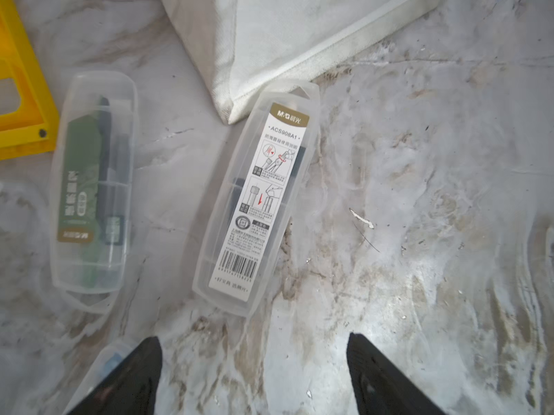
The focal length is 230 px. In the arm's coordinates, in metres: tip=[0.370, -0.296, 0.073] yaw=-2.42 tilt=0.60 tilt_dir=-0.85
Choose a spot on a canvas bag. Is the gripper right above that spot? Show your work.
Canvas bag: at (269, 42)
Where the gripper would land: (256, 311)
Error right in the image: about 0.008 m
Error up in the image: about 0.136 m
Image right, in the arm's axes = (cos(yaw), sin(yaw)) = (cos(-2.42), sin(-2.42)) = (-0.751, -0.661)
Image up, in the arm's axes = (-sin(yaw), cos(yaw)) = (0.661, -0.751)
Move = error right * image right + error up * image up = 0.008 * (-0.751, -0.661) + 0.136 * (0.661, -0.751) = (0.084, -0.107) m
Target = tip + move = (0.370, -0.296) + (0.084, -0.107) = (0.454, -0.403) m
Distance to move = sqrt(0.084^2 + (-0.107)^2) = 0.136 m
Lined up (within 0.02 m)? 0.136 >= 0.02, so no
